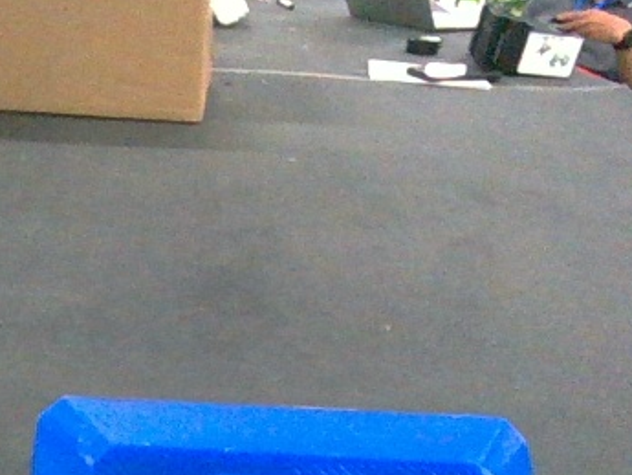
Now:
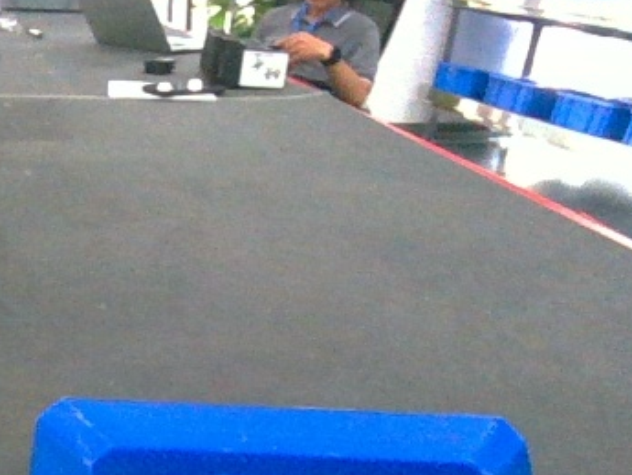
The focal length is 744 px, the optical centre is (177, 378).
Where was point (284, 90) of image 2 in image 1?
[572, 80]
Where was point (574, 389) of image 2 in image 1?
out of view
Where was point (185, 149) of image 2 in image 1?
[462, 144]
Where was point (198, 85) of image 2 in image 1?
[469, 69]
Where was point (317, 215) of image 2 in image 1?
[629, 238]
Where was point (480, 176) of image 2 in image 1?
out of view
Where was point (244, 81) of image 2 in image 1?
[524, 68]
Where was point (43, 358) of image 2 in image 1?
[325, 381]
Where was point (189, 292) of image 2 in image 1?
[484, 320]
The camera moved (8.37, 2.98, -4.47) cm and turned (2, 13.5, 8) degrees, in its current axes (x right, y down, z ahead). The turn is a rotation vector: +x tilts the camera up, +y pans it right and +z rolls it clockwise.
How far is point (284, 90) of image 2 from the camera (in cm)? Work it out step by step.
In image 1: (572, 80)
Lens distortion: small
Corrected for the turn = (572, 80) rotated by (-2, -13.5, -8) degrees = (328, 97)
Disparity in x = 328 - 284 = 44 px
Pixels from centre = 328 - 177 = 151 px
Depth = (focal length * move right - pixels from centre * move ahead) / disparity = (744 * 8.37 - 151 * (-4.47)) / 44 = (6227.28 - (-674.97)) / 44 = 6902.25 / 44 = 156.9 cm
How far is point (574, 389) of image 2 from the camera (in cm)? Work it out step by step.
In image 1: out of view, so can't triangulate
Depth by eye ~ 56.8 cm
